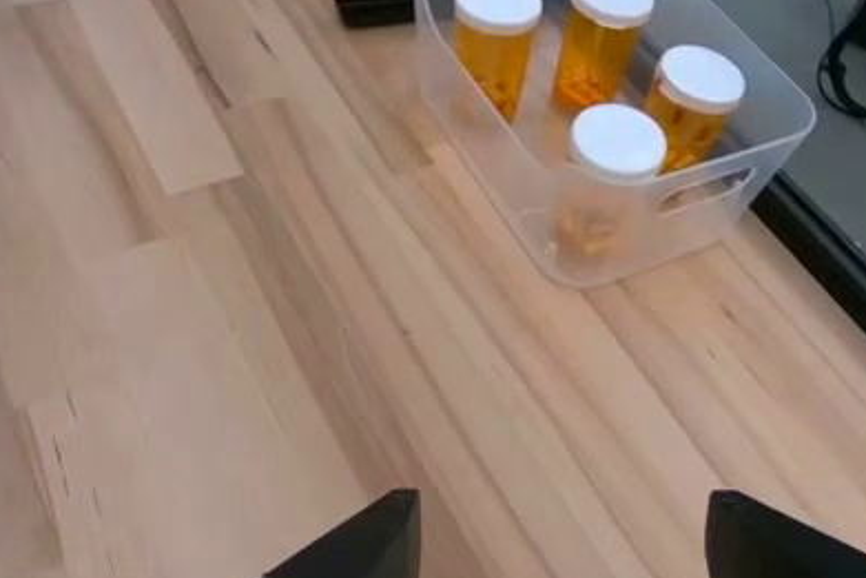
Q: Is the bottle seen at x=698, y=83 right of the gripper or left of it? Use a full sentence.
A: Aligning the TCP with the bottle seen at x=698, y=83 requires a shift to the right.
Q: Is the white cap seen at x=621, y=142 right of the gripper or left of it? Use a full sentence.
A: Aligning the TCP with the white cap seen at x=621, y=142 requires a shift to the right.
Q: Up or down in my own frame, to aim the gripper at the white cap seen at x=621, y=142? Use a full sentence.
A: In the gripper's frame, the vertical direction toward the white cap seen at x=621, y=142 is up.
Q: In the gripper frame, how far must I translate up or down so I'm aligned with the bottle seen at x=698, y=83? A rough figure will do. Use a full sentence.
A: For the arm to point straight at the bottle seen at x=698, y=83, its up/down shift in gripper coordinates is 3 in up.
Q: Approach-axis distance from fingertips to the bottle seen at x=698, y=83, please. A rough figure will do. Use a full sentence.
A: The fingertips would come level with the bottle seen at x=698, y=83 after a forward move of 12 in.
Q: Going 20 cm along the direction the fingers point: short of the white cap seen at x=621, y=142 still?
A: yes
